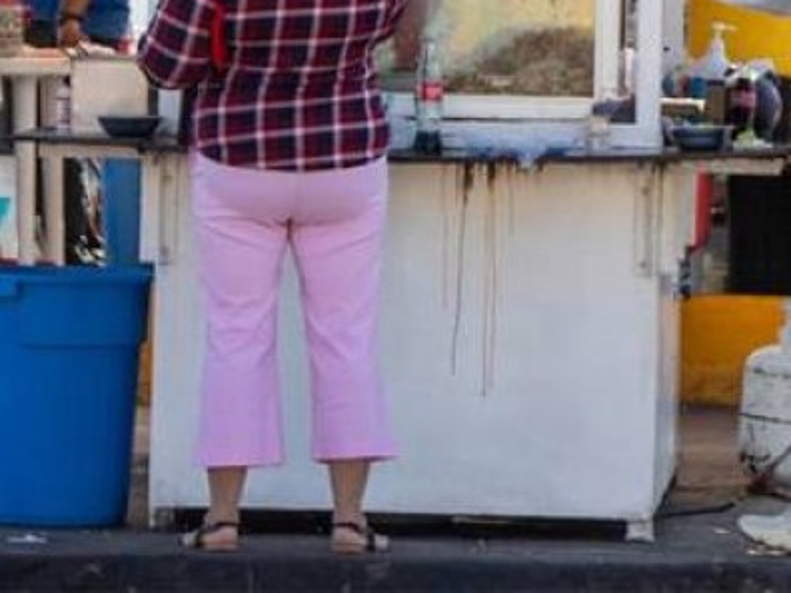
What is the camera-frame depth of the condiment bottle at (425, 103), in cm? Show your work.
Edge pixels: (430, 36), (427, 156)
True span across the line of sight ≈ 29.4 cm
Span in pixels = √((430 - 427)² + (156 - 36)²) = 120 px
Focal length ≈ 7120 px
Depth = focal length · true span / span in pixels = 7120 · 29.4 / 120 = 1744.4 cm
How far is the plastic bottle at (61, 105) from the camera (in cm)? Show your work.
Edge pixels: (62, 79), (60, 130)
True span across the line of sight ≈ 13.4 cm
Span in pixels = √((62 - 60)² + (130 - 79)²) = 51 px
Depth = focal length · true span / span in pixels = 7120 · 13.4 / 51 = 1870.7 cm
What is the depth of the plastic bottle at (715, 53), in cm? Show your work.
Edge pixels: (721, 26), (696, 76)
True span across the line of sight ≈ 14.5 cm
Span in pixels = √((721 - 696)² + (76 - 26)²) = 56 px
Depth = focal length · true span / span in pixels = 7120 · 14.5 / 56 = 1843.6 cm
